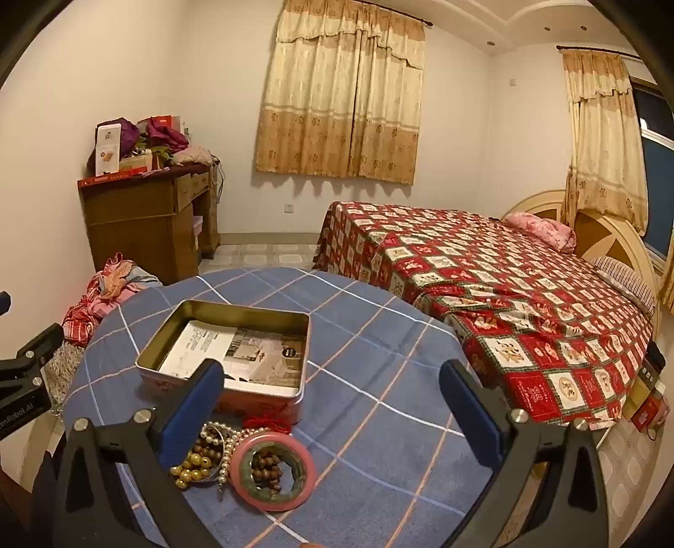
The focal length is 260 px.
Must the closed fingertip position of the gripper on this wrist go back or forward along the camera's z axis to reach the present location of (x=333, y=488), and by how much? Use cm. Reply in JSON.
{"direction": "forward", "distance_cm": 6.0}

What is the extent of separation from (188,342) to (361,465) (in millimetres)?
289

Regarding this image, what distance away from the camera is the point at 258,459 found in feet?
0.614

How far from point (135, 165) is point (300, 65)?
1.666 meters

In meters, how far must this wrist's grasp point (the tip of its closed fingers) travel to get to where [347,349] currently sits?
0.255

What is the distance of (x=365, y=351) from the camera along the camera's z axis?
0.375 m

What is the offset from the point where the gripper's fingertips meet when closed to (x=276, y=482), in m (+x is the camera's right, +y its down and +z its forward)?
(-0.049, 0.140, 0.052)

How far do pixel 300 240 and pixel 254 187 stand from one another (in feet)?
2.251

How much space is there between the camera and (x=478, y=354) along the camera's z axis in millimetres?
408

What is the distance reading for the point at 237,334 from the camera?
0.375m

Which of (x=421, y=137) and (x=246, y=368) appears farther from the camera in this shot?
(x=421, y=137)

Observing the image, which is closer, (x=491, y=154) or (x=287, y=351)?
(x=287, y=351)

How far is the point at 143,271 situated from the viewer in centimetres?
109.4

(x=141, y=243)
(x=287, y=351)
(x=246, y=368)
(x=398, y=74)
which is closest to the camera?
(x=246, y=368)

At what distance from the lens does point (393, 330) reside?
16.43 inches

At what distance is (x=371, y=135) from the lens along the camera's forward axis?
6.781 feet

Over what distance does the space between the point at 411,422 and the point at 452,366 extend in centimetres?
21.3

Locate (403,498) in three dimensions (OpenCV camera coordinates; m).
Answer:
(0.071, 0.200, 0.176)

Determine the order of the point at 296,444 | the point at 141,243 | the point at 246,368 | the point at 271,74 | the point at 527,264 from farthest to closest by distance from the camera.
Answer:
the point at 271,74 > the point at 141,243 > the point at 527,264 > the point at 246,368 > the point at 296,444

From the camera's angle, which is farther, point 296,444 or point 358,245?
point 358,245

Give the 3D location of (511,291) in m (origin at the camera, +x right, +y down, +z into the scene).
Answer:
(0.477, 0.011, 0.554)

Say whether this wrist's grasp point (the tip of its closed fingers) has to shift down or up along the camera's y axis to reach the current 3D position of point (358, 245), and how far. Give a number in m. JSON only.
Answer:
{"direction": "up", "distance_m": 0.216}

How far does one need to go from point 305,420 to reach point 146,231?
1.261 metres

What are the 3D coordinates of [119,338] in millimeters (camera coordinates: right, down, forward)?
(-330, 80, 302)

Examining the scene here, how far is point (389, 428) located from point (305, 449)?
10.2cm

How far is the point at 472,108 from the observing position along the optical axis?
6.870ft

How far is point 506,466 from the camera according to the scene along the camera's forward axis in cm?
4.3
